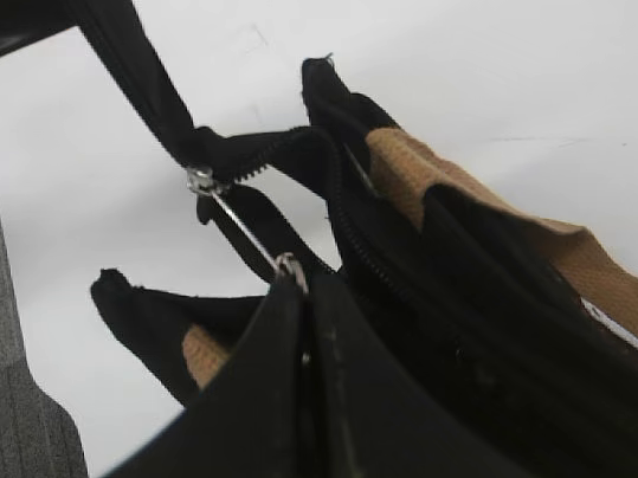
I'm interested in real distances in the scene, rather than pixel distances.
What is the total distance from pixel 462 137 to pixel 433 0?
0.118m

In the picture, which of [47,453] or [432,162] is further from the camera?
[47,453]

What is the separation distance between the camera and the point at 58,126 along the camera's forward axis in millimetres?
473

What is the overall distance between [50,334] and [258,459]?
377mm

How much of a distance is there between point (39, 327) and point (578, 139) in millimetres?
367

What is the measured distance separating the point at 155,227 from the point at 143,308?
0.246 meters

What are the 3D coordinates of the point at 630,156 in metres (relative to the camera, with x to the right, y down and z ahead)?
(0.175, -0.047, 0.329)

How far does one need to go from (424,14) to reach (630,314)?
0.809 feet

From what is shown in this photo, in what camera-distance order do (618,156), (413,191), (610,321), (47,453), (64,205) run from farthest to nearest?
(47,453), (64,205), (618,156), (610,321), (413,191)

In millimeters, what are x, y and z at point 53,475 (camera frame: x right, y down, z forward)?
(-515, 457, 1163)

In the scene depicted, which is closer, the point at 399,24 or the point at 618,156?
the point at 618,156

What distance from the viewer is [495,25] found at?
388 mm

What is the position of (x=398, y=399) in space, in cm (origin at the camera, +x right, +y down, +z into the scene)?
(1.0, 2.1, 7.8)

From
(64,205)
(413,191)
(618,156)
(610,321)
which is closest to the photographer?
(413,191)

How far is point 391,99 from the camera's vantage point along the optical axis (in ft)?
1.280

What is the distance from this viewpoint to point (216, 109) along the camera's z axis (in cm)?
43.2

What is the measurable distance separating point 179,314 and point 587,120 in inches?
11.19

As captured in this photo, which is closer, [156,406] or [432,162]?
[432,162]

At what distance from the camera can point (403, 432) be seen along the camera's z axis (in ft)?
0.231

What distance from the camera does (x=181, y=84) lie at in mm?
452

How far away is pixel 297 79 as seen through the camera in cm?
42.1

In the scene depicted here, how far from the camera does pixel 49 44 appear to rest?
1.701 ft

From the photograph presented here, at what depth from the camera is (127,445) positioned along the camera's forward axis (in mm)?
349
